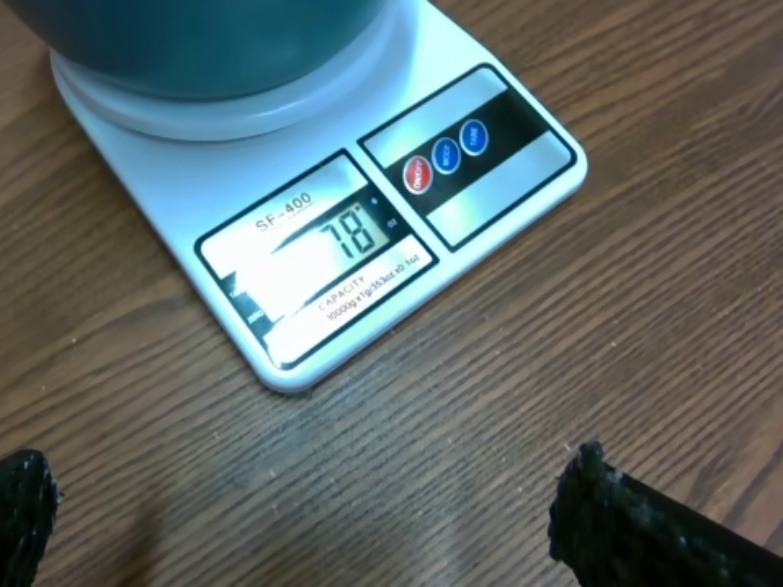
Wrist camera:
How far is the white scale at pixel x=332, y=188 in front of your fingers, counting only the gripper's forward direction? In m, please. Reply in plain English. Ignoring sideways offset, the white scale at pixel x=332, y=188 is ahead of the fingertips along the tool axis by 0.119 m.
